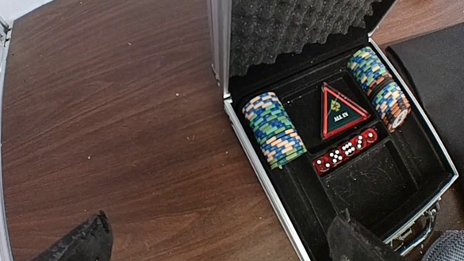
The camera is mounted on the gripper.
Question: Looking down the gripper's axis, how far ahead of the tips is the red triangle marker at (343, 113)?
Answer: Looks like 7.2 in.

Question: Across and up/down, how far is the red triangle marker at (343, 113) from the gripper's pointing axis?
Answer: You'd move 5.4 in to the right and 1.8 in down.

